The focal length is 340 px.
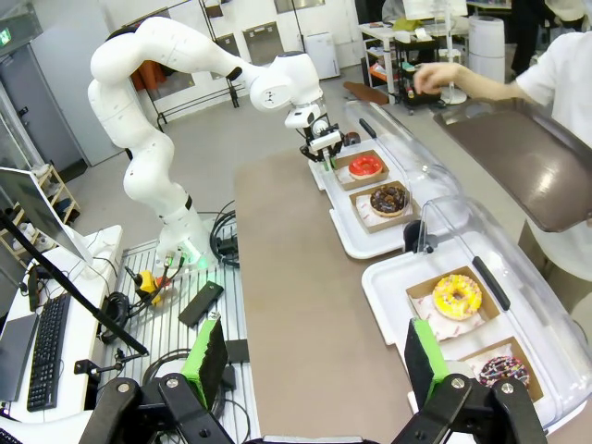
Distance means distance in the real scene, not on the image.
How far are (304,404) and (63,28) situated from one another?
175.47 inches

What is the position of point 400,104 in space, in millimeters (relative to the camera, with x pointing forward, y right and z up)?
(3125, 1045, 1271)

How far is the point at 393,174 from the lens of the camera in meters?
0.921

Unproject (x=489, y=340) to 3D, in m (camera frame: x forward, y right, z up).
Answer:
(0.512, 0.347, -0.200)

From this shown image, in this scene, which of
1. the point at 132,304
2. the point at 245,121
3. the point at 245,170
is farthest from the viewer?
the point at 245,121

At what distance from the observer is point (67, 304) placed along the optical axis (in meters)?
0.939

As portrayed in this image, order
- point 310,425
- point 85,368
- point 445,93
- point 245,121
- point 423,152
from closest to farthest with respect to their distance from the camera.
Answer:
point 310,425
point 423,152
point 85,368
point 445,93
point 245,121

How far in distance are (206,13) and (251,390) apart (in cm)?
411.4

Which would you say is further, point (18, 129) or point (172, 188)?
point (18, 129)

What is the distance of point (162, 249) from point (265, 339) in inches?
21.44

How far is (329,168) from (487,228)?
51.0cm

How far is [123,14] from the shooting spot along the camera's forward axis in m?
3.037

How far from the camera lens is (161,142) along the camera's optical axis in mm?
851

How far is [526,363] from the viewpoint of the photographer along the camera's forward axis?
437 millimetres

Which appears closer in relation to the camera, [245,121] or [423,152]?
[423,152]

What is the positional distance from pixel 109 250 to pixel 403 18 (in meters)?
3.189

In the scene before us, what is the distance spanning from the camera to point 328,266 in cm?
74.0

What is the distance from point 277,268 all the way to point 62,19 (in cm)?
419.5

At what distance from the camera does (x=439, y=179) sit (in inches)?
23.20

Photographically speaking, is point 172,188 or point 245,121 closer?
point 172,188

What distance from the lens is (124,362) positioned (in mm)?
759

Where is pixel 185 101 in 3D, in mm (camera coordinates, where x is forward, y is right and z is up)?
(4055, -1470, 1700)

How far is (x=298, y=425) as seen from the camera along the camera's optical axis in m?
0.503
